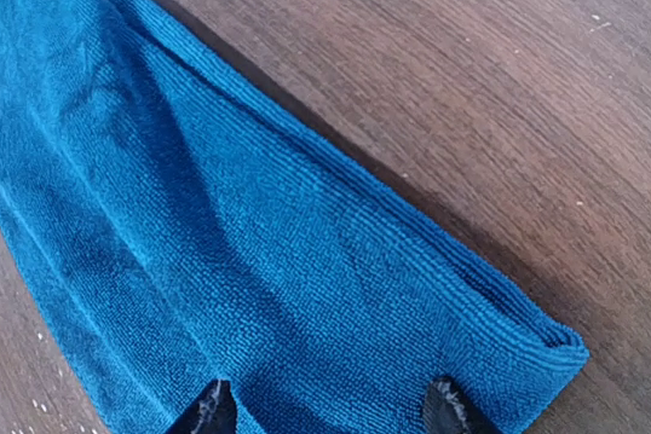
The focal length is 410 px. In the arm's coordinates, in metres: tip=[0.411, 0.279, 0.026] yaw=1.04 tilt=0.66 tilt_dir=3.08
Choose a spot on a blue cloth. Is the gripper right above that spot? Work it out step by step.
Blue cloth: pixel (195, 242)
Where the gripper would land: (336, 393)
Error right in the image ≈ -0.040 m
Error up in the image ≈ 0.040 m
Image right, in the arm's axes = (cos(yaw), sin(yaw)) = (cos(1.04), sin(1.04)) = (0.506, 0.862)
Image up, in the arm's axes = (-sin(yaw), cos(yaw)) = (-0.862, 0.506)
Move = error right · image right + error up · image up = -0.040 · (0.506, 0.862) + 0.040 · (-0.862, 0.506) = (-0.055, -0.014) m
New position = tip + move = (0.411, 0.279) + (-0.055, -0.014) = (0.356, 0.265) m
Length of the move = √((-0.055)² + (-0.014)²) = 0.057 m
Lined up (within 0.02 m)? 0.057 ≥ 0.02, so no
